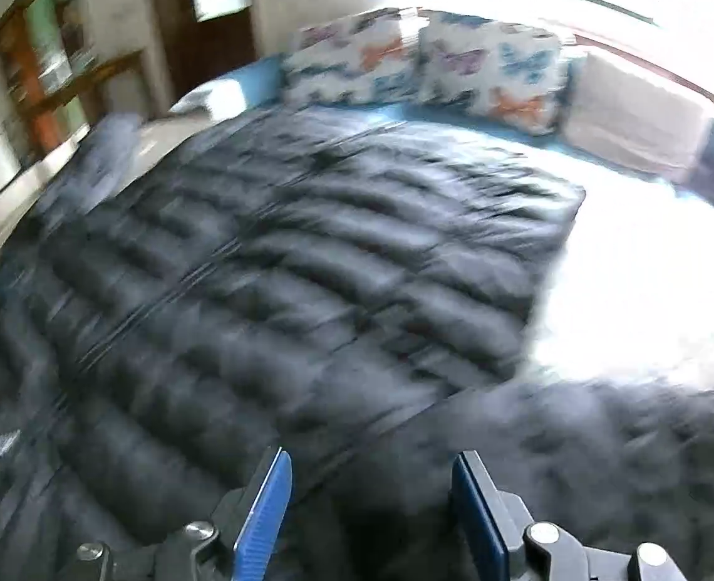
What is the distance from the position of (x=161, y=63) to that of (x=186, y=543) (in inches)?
117.35

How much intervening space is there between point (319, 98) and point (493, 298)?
5.380ft

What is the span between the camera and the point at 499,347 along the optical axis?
21.0 centimetres

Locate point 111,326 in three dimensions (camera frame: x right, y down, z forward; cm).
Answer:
(-17.5, 1.8, 23.3)

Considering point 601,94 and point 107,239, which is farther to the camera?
point 601,94

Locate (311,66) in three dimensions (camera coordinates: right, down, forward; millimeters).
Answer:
(-216, -1061, 1571)

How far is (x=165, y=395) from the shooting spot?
189 mm

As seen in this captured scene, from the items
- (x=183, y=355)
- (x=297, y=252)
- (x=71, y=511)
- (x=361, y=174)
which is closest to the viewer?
(x=71, y=511)

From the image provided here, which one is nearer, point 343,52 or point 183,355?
point 183,355

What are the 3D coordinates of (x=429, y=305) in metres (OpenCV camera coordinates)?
(0.044, 0.009, 0.234)

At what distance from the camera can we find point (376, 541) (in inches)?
4.72

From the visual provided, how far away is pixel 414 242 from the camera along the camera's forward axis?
0.28 meters

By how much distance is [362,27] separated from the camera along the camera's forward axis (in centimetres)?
146.4

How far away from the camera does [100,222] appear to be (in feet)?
1.06

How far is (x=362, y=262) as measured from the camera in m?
0.26

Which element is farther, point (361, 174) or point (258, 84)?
point (258, 84)

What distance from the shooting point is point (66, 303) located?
24.9 cm

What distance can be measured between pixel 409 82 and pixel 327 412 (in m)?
1.72

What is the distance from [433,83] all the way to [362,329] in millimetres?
1590

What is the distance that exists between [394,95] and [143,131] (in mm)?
1226

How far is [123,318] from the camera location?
0.779ft

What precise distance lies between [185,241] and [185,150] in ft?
0.62

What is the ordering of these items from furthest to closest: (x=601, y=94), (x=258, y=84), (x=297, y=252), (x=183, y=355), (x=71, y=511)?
1. (x=258, y=84)
2. (x=601, y=94)
3. (x=297, y=252)
4. (x=183, y=355)
5. (x=71, y=511)
